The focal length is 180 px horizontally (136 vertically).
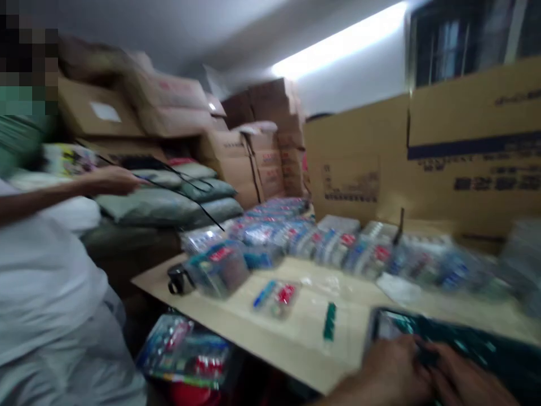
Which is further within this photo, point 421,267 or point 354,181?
point 354,181

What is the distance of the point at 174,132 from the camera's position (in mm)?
1370

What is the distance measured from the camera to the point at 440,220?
59.6 cm

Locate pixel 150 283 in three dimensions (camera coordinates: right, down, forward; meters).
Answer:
(-0.486, 0.433, 0.743)

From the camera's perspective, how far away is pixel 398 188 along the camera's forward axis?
631 mm

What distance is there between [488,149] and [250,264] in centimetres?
87.7

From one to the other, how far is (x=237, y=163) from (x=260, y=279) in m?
1.38

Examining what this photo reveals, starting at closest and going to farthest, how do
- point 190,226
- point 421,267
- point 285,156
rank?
point 421,267
point 190,226
point 285,156

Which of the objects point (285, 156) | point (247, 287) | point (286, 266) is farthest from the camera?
point (285, 156)

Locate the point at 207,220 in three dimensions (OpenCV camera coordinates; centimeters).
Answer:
(-46.0, 17.3, 133.1)

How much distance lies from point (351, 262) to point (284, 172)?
204.1 centimetres

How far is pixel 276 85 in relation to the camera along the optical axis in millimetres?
1900

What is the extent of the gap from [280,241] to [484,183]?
0.71m

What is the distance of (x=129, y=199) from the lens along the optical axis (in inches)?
36.30

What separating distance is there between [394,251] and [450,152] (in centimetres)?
42.7

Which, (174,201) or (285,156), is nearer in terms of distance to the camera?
(174,201)

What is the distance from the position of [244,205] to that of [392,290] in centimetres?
147.6

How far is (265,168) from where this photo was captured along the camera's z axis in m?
1.98

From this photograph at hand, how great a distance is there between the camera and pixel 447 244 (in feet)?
1.80

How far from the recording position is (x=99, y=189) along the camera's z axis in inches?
18.34

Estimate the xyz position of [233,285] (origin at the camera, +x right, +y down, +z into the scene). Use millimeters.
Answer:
(-122, 362, 597)

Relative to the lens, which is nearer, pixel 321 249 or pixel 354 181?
pixel 321 249

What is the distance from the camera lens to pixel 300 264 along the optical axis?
686 millimetres
